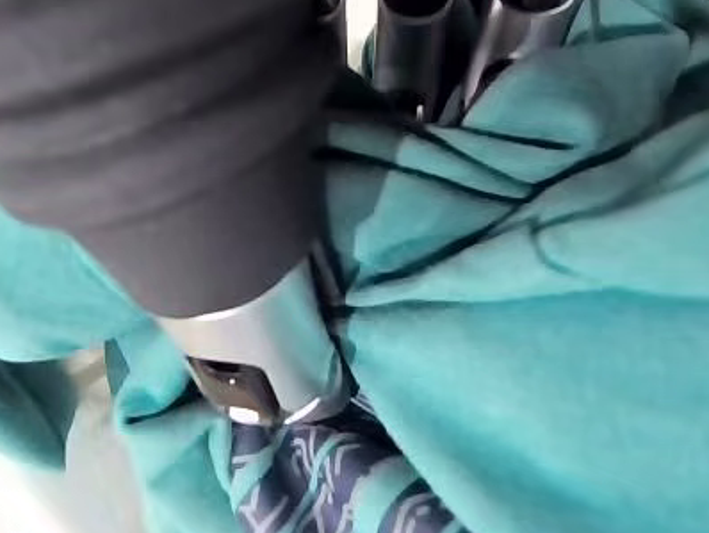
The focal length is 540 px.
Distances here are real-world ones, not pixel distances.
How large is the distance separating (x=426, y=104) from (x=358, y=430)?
0.204 feet

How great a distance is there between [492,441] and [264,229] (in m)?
0.046

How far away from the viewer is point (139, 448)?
0.106 meters

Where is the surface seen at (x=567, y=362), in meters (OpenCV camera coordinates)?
(0.029, 0.013, 0.078)

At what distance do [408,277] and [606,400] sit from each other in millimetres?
31

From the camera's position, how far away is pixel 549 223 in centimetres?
7.5

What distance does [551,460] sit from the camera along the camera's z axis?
0.080m

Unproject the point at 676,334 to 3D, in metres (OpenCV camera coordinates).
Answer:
(0.042, 0.009, 0.076)

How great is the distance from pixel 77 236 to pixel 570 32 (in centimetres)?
8.1

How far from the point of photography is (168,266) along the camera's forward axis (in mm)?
64

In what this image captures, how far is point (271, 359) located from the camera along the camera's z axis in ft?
0.264

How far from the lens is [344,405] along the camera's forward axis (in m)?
0.098

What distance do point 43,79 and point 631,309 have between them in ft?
0.248

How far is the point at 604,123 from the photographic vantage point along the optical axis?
0.255 ft

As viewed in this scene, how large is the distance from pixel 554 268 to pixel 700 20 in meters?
0.056

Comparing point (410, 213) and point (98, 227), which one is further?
point (410, 213)

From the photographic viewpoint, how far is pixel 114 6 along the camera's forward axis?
0.042 metres

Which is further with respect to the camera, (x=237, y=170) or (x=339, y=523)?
(x=339, y=523)

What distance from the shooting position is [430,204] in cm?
8.0

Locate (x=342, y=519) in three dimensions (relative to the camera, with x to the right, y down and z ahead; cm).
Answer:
(-0.2, 4.1, 9.0)

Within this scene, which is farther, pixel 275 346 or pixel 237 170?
pixel 275 346
